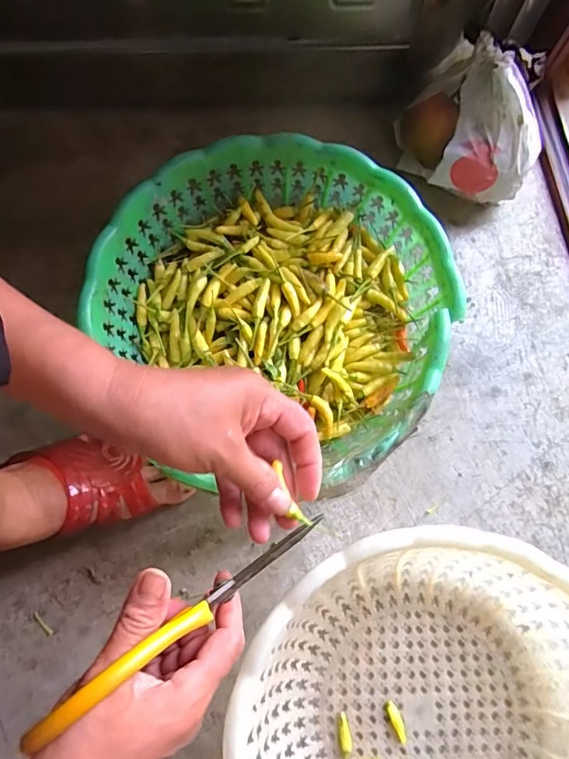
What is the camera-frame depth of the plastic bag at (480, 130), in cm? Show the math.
Edges: (513, 50), (418, 177)
Physical size across the view ≈ 17.5 cm
Size in the image = √((513 − 418)² + (177 − 50)²) = 159 px
Focal length ≈ 500 px
Distance from the camera = focal length × physical size / size in the image = 500 × 17.5 / 159 = 55.0 cm
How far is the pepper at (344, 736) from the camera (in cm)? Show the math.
Edges: (341, 711), (346, 756)
Physical size across the view ≈ 4.2 cm
Size in the image = √((346 − 341)² + (756 − 711)²) = 45 px
Distance from the camera = focal length × physical size / size in the image = 500 × 4.2 / 45 = 46.7 cm
